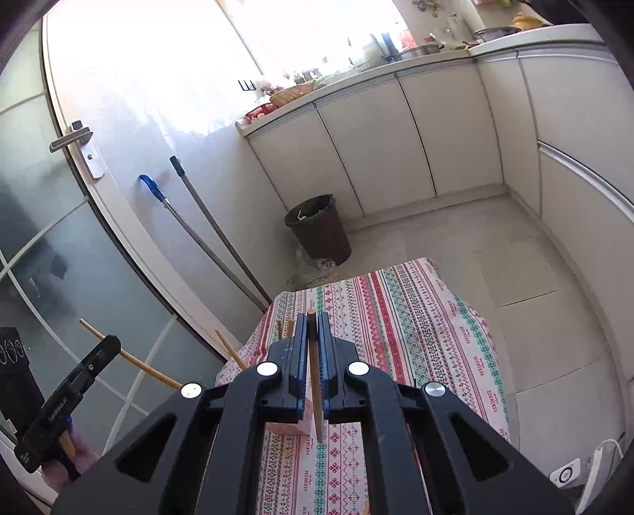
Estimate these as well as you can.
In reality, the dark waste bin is 8.4 inches wide.
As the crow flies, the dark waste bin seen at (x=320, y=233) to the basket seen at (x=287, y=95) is 29.1 inches.
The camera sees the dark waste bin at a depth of 42.2 inches.
